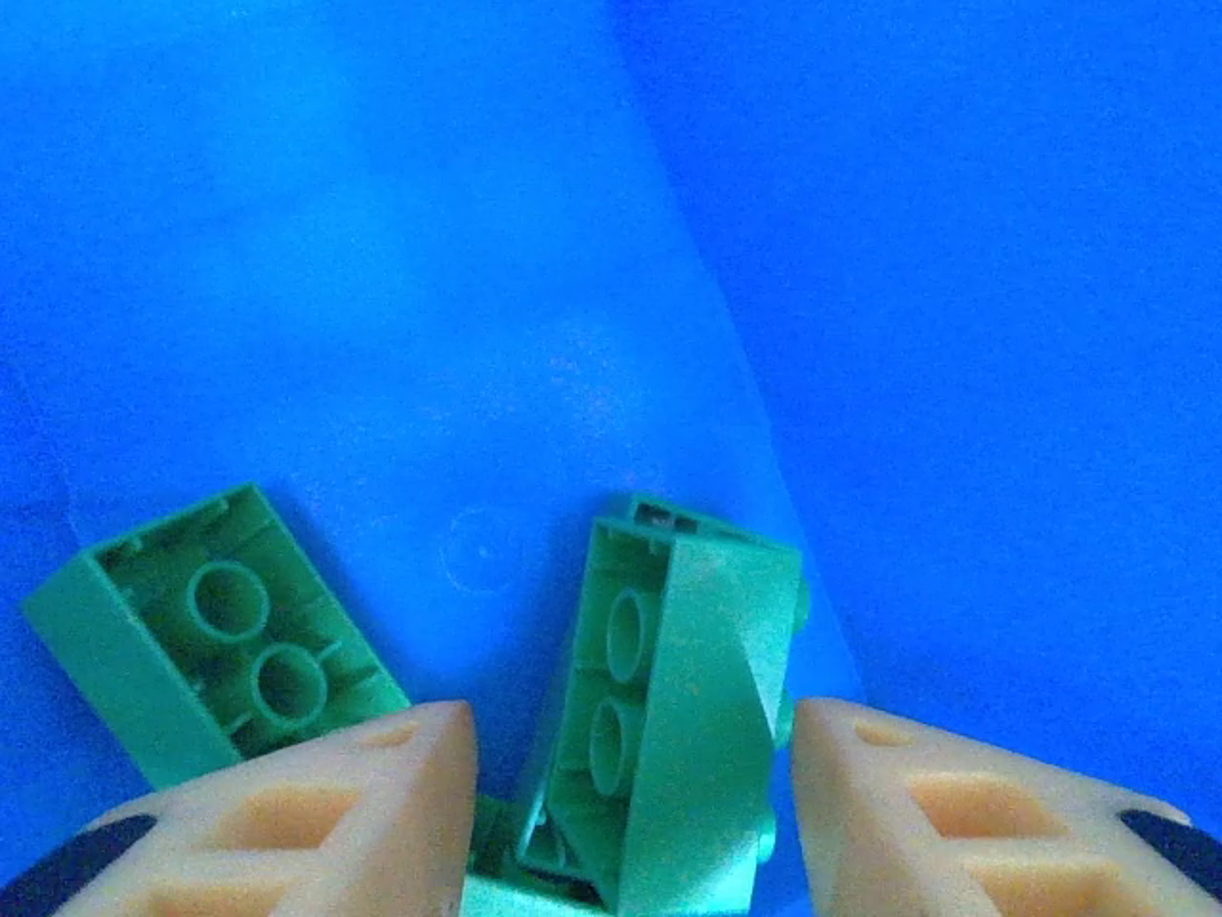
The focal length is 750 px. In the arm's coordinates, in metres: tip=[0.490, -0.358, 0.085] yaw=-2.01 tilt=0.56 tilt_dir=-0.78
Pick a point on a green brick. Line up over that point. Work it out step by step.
Green brick: at (680, 736)
Where the gripper would land: (630, 741)
Gap right in the image ≈ 0.005 m
Gap up in the image ≈ 0.000 m
Image right, in the arm's axes = (cos(yaw), sin(yaw)) = (cos(-2.01), sin(-2.01)) = (-0.425, -0.905)
Image up, in the arm's axes = (-sin(yaw), cos(yaw)) = (0.905, -0.425)
Move = gap right × image right + gap up × image up = 0.005 × (-0.425, -0.905) + 0.000 × (0.905, -0.425) = (-0.002, -0.005) m
New position = tip + move = (0.490, -0.358) + (-0.002, -0.005) = (0.488, -0.363) m
Distance to move = √((-0.002)² + (-0.005)²) = 0.005 m
Lined up before the move (within 0.02 m)? 0.005 < 0.02, so yes
